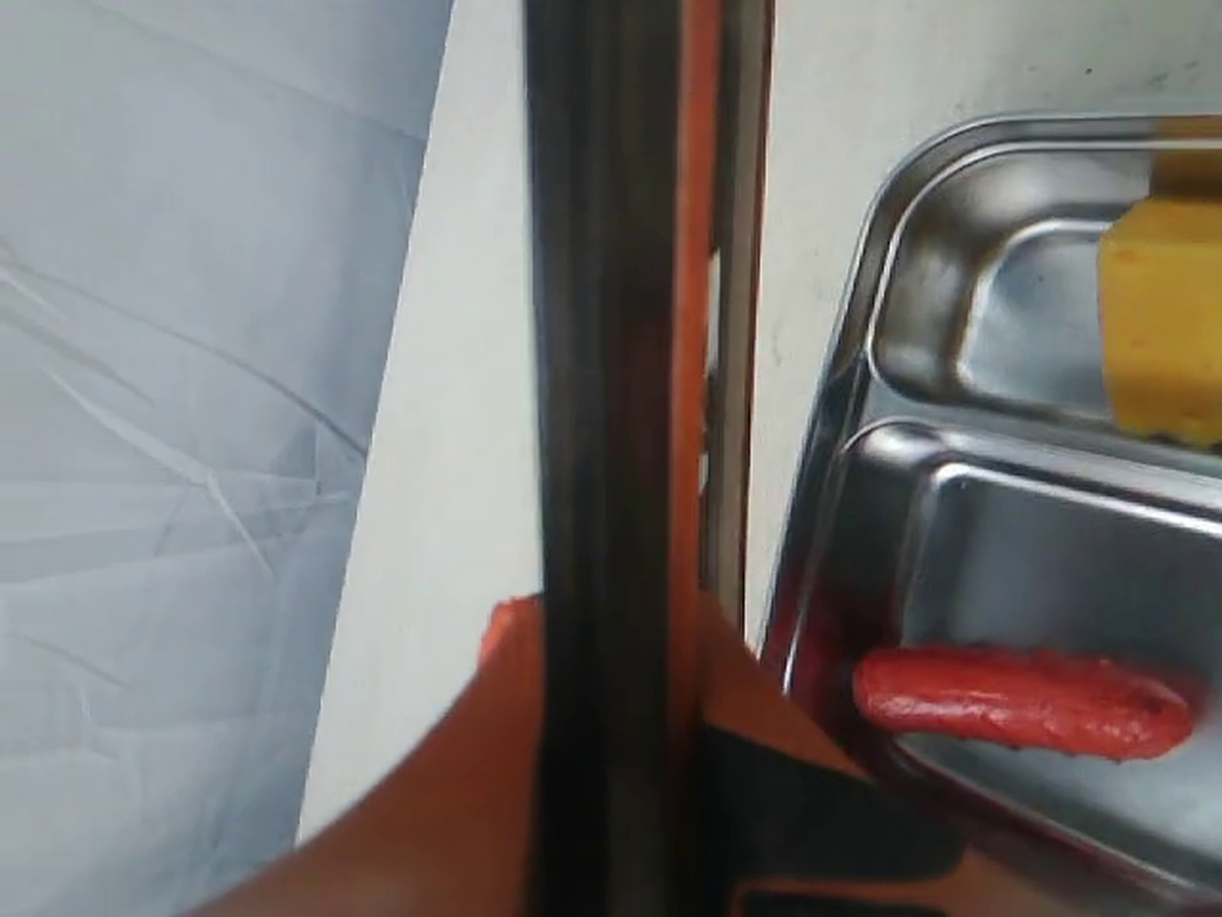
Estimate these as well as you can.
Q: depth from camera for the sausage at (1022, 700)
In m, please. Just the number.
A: 0.273
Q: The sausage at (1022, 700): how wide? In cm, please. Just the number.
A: 2.7
